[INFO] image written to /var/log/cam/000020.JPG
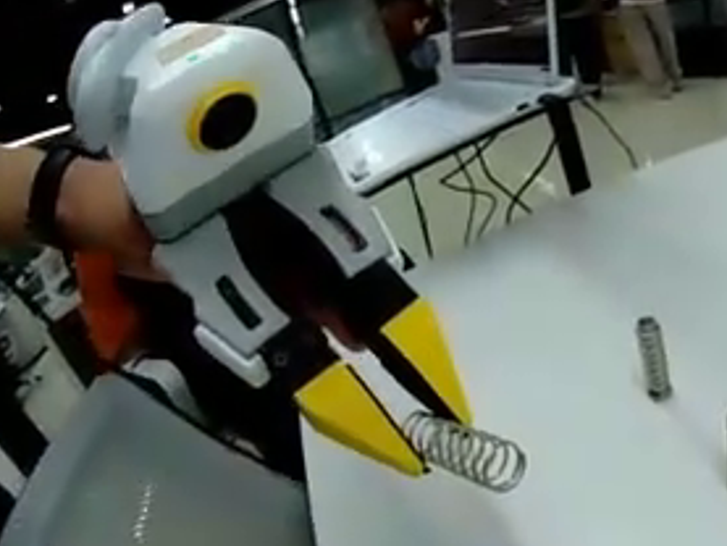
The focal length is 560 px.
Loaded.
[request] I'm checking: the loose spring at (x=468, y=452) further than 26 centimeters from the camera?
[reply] no
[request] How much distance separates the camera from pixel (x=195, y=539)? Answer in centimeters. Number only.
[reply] 30.6
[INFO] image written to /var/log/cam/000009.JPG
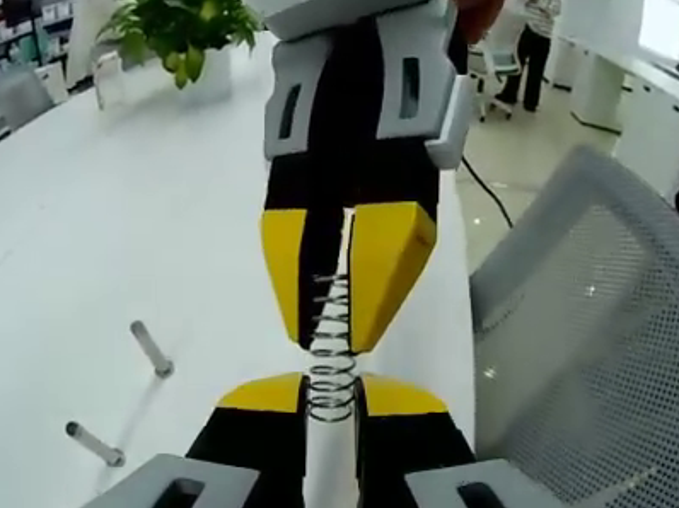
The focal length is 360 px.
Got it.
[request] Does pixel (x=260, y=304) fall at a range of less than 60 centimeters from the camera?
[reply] yes
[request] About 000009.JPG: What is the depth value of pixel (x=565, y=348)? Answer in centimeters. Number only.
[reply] 24.1
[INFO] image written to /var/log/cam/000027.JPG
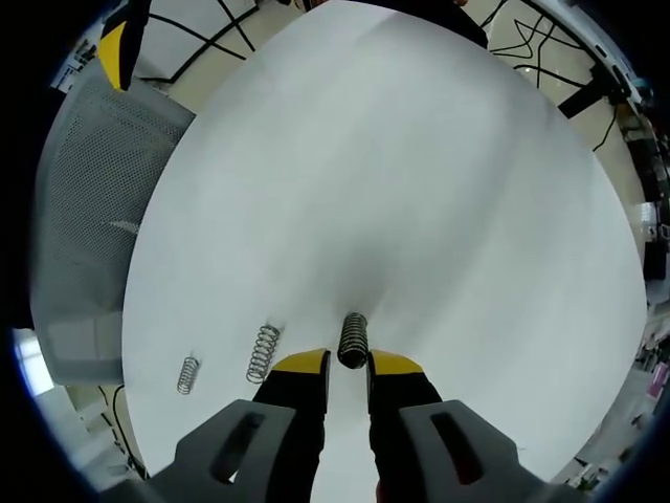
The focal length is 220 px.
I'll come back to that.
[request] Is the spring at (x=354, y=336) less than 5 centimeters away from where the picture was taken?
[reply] no
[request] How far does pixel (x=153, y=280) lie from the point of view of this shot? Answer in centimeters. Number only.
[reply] 16.4
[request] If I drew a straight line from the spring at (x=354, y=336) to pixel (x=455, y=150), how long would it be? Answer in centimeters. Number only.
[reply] 16.0
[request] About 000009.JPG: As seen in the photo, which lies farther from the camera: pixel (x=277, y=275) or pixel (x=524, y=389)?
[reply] pixel (x=524, y=389)
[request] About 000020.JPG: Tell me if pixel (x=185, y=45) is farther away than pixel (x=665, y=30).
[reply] no
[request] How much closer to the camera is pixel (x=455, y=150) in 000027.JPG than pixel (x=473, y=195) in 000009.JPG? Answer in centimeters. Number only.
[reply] 177.9
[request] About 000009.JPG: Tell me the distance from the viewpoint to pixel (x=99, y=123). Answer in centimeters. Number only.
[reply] 66.9
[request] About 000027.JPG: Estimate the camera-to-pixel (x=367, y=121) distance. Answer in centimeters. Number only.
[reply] 15.2
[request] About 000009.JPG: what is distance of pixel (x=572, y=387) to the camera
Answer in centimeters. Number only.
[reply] 22.8
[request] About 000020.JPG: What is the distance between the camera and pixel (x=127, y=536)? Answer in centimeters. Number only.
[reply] 27.3
